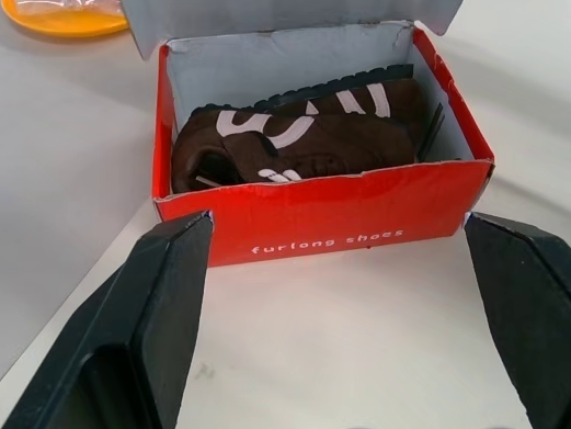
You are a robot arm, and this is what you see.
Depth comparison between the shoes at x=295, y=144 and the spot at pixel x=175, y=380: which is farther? shoes at x=295, y=144
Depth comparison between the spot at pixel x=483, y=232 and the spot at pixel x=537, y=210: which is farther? spot at pixel x=537, y=210
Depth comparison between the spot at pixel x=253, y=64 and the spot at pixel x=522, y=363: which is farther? spot at pixel x=253, y=64
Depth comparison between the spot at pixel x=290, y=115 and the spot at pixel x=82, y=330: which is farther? spot at pixel x=290, y=115
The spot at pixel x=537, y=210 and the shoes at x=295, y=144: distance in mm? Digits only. 180
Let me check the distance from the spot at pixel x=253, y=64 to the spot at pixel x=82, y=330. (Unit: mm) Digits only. 303
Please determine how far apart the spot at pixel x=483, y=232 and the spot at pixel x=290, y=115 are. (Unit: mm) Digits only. 226
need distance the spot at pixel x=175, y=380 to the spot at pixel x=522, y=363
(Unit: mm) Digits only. 61
